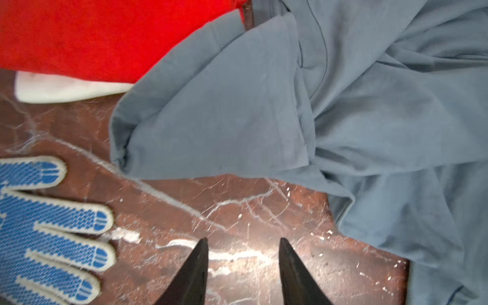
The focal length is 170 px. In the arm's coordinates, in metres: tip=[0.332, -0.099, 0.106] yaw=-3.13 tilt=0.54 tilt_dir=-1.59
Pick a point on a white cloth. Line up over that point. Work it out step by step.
White cloth: at (58, 91)
Where the gripper would land: (239, 207)
Gap right in the picture ≈ -0.181 m
Gap up in the picture ≈ 0.113 m
Picture right, in the arm's axes = (cos(yaw), sin(yaw)) = (cos(-3.13), sin(-3.13)) = (-1.000, -0.012)
Picture up, in the arm's axes = (-sin(yaw), cos(yaw)) = (0.012, -1.000)
Move = gap right · picture right + gap up · picture up = -0.181 · (-1.000, -0.012) + 0.113 · (0.012, -1.000) = (0.182, -0.111) m
New position = tip + move = (0.332, -0.099) + (0.182, -0.111) = (0.514, -0.210) m
Distance to move = √(0.182² + (-0.111)²) = 0.213 m
Already lined up (within 0.02 m)? 0.213 ≥ 0.02, so no
